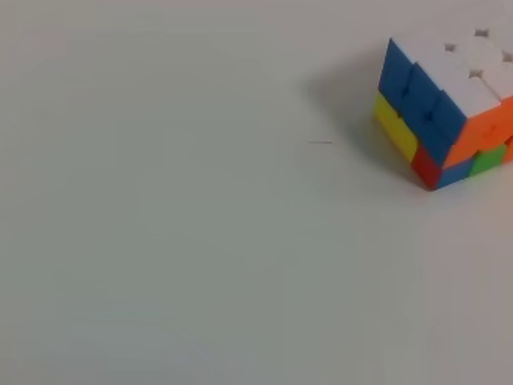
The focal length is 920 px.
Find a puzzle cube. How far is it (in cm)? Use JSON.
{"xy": [469, 89], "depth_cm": 40.0}
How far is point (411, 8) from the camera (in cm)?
50.4
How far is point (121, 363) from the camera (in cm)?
39.5
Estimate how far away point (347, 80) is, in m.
0.48
